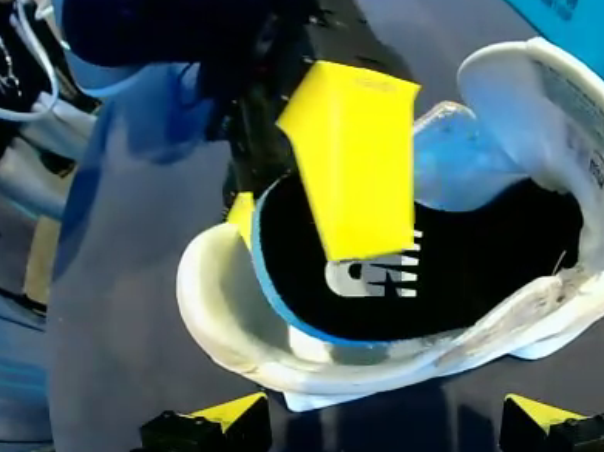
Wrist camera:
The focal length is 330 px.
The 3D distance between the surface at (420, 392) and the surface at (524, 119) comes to 157 mm.
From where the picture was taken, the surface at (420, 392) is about 163 mm away.
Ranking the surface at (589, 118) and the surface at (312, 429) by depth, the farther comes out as the surface at (312, 429).
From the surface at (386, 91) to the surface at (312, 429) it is 184 mm.
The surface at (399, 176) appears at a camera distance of 72 mm.
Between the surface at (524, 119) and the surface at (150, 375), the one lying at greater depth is the surface at (150, 375).
